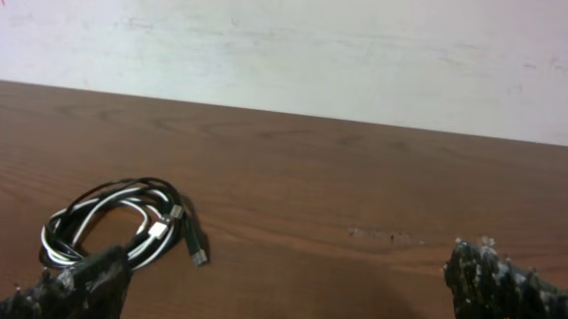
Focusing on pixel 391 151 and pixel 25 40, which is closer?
pixel 391 151

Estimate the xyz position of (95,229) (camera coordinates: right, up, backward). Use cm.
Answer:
(-20.2, -7.5, -33.8)

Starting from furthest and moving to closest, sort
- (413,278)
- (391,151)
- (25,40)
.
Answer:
1. (25,40)
2. (391,151)
3. (413,278)

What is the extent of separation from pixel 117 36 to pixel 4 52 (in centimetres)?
28.6

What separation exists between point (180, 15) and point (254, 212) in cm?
40.8

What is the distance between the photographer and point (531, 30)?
49.3 cm

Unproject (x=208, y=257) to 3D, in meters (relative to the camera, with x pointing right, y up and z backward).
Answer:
(-0.074, -0.097, -0.312)

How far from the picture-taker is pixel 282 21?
1.796 ft

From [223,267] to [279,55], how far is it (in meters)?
0.403

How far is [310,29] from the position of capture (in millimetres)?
547

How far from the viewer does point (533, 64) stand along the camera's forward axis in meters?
0.514

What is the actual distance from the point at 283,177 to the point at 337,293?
7.43 inches

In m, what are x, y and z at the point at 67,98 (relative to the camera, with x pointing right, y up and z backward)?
(-0.443, 0.124, -0.642)

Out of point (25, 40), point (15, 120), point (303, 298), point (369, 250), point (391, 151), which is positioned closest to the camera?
point (303, 298)

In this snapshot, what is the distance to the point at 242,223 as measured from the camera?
1.167 feet

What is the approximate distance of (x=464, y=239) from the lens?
348 mm

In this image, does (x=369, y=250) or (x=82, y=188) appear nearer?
(x=369, y=250)

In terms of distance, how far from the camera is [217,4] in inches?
21.72

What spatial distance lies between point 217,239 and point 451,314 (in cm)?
22.8

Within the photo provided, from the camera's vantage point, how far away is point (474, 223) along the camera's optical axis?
37.3 cm

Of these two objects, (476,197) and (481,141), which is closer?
(476,197)

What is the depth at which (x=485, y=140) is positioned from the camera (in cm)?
56.5

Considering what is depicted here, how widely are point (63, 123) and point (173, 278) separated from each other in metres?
0.423
